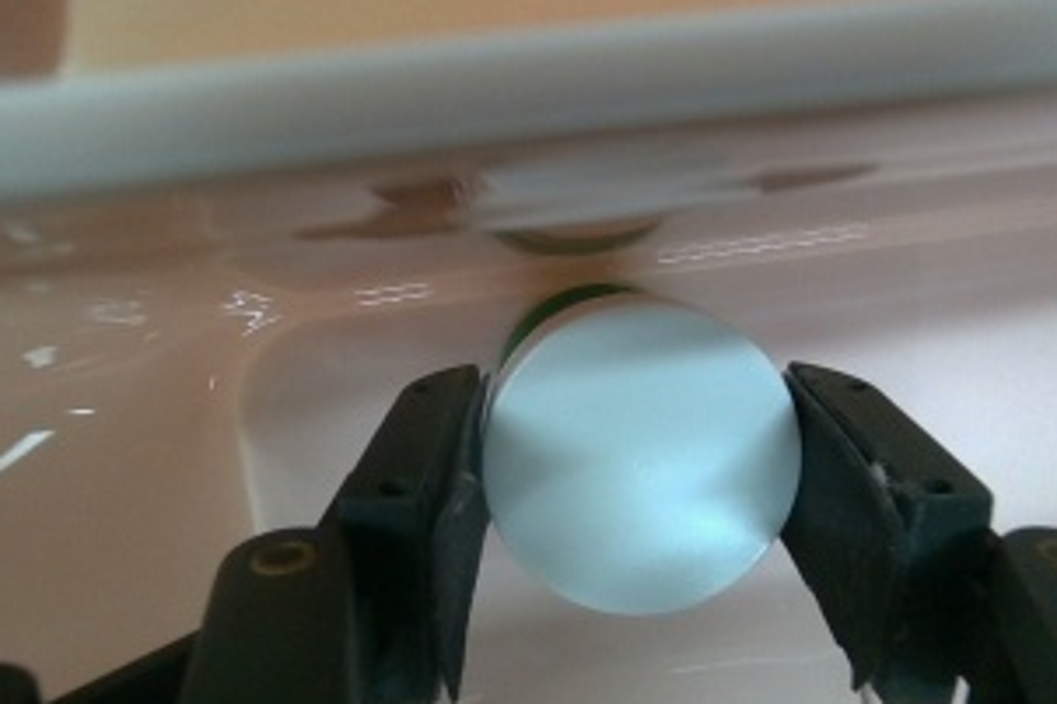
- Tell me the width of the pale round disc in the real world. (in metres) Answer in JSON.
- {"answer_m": 0.039}
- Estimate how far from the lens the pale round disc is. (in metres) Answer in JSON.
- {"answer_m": 0.092}
